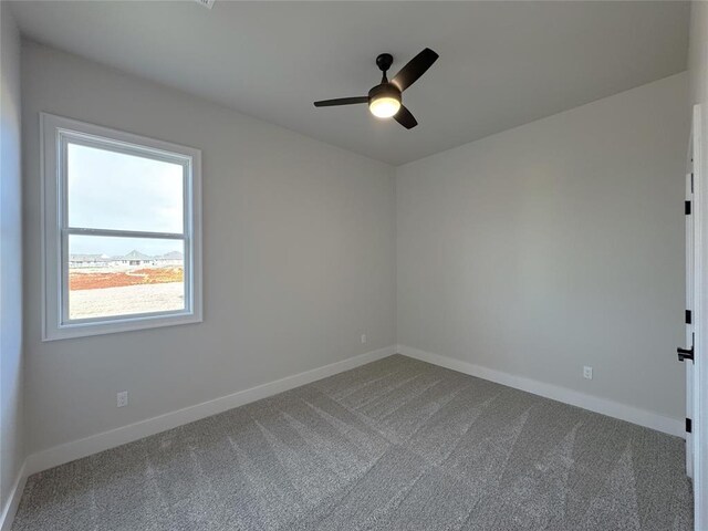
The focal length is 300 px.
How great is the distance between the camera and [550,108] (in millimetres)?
2938

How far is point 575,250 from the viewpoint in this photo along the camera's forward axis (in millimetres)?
2957

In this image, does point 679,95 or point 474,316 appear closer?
point 679,95

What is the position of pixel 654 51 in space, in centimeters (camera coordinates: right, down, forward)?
(212, -151, 214)

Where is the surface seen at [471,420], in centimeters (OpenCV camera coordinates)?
(105, 138, 268)

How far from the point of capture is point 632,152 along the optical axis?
2.64 meters

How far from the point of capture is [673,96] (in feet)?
7.95

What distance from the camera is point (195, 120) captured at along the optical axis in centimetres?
273

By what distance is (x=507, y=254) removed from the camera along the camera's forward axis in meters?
3.46

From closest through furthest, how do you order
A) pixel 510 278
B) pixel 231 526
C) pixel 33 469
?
1. pixel 231 526
2. pixel 33 469
3. pixel 510 278

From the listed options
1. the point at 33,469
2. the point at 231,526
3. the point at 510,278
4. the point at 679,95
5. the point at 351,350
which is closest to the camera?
the point at 231,526

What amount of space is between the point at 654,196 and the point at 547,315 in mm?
1365

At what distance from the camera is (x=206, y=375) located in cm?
280

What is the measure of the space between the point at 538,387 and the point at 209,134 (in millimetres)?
4153

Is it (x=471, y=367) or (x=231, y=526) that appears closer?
(x=231, y=526)

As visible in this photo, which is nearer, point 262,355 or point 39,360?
point 39,360

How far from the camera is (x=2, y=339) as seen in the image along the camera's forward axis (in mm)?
1596

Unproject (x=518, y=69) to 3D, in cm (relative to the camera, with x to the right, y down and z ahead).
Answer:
(127, -151, 233)

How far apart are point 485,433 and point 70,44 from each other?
166 inches

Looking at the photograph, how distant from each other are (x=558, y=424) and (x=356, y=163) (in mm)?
3593

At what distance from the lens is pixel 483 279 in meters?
3.67

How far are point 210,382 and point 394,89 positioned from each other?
2.89m

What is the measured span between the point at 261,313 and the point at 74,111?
85.6 inches
